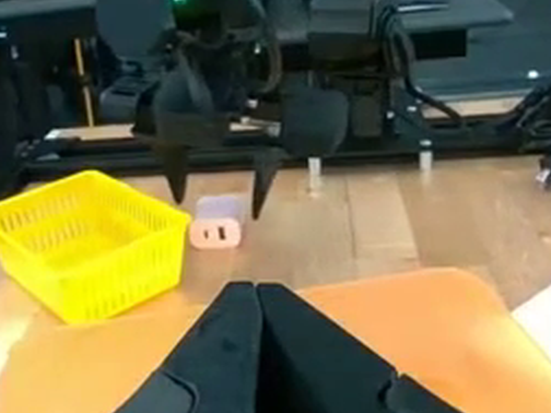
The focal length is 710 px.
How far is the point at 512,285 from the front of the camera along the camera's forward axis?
514 millimetres

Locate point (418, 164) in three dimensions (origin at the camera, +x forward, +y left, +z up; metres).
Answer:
(0.721, -0.139, 0.042)

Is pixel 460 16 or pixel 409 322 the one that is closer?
pixel 409 322

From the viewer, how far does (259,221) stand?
2.064ft

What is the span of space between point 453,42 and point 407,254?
21.59 inches

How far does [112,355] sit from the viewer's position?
0.390m

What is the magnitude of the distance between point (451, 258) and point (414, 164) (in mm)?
186

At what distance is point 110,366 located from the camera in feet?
1.271

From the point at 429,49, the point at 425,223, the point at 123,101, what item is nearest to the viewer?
the point at 123,101

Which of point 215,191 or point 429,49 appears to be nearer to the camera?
point 215,191

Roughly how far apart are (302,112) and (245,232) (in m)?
0.135

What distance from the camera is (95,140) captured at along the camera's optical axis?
31.80 inches

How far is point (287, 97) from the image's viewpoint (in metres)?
0.532

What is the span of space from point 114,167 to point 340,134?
31.0cm

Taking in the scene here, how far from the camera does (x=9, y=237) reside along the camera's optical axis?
1.691 feet

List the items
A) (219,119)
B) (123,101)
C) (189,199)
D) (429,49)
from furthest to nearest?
1. (429,49)
2. (189,199)
3. (123,101)
4. (219,119)

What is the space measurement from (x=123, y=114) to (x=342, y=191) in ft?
0.751

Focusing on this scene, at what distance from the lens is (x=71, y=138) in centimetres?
82.2

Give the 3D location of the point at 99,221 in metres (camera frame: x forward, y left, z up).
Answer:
(0.611, 0.156, -0.013)

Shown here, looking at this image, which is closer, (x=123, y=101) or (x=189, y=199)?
(x=123, y=101)

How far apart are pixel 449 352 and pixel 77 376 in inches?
8.26

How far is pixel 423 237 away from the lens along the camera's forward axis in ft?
1.925

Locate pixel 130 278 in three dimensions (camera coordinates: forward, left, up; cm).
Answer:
(49.6, 10.4, -5.1)
